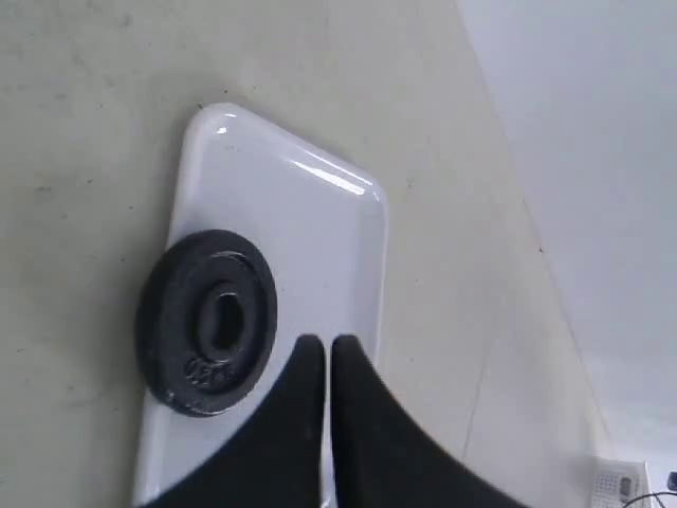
**Question:** Measure the straight-line distance from the point at (x=487, y=404) to the point at (x=598, y=41). Use millimetres. Answer in JSON.
**Answer:** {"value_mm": 410}

**Question:** Say which is more distant from the camera: the point at (x=616, y=239) or the point at (x=185, y=467). Answer in JSON.
**Answer:** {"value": "point at (x=616, y=239)"}

**Question:** depth of the point at (x=487, y=404)
Use millimetres. Answer in JSON.
**Answer:** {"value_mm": 602}

**Question:** how much deeper in the frame is the point at (x=624, y=291) than the point at (x=598, y=41)
Use millimetres. Answer in JSON.
**Answer:** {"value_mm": 278}

**Question:** Report the point-to-point distance between the point at (x=616, y=239) and the point at (x=185, y=467). Use millimetres. Answer in JSON.
**Answer:** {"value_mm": 682}

**Question:** 500mm: is the point at (x=661, y=343) farther than that from the camera? Answer in JSON.
**Answer:** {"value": true}

**Question:** Compute the depth of the point at (x=546, y=147) in camera coordinates. Use millimetres. Answer in JSON.
**Answer:** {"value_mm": 676}

